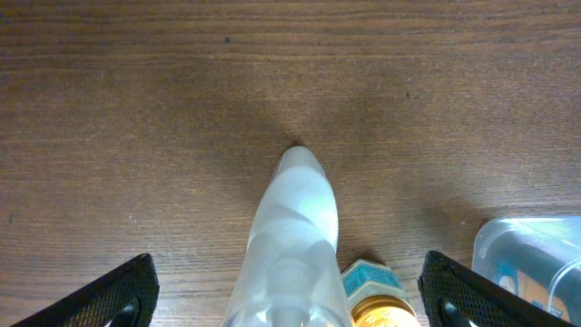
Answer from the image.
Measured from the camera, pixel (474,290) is 0.07 m away.
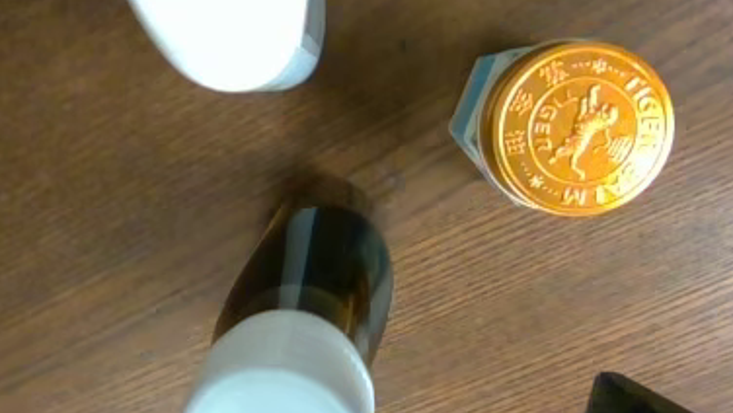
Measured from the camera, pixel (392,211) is 0.20 m away.
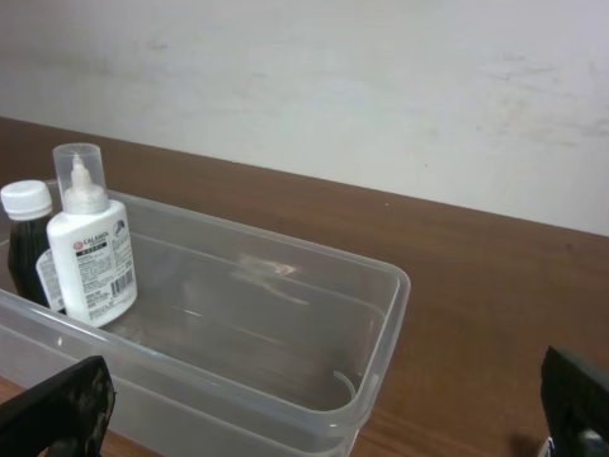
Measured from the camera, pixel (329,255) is 0.28 m away.
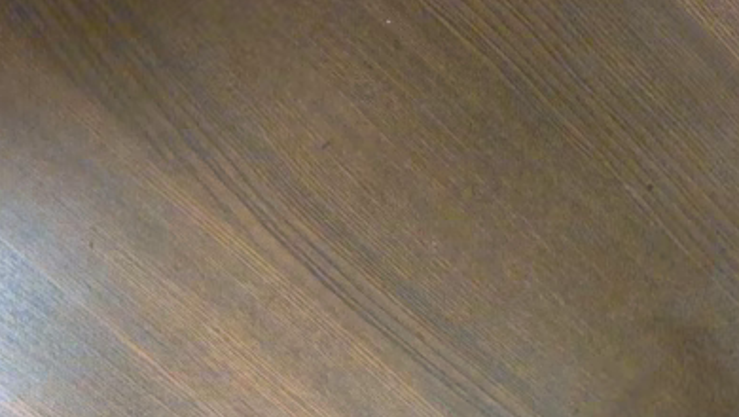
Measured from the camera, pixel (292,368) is 0.38 m away.
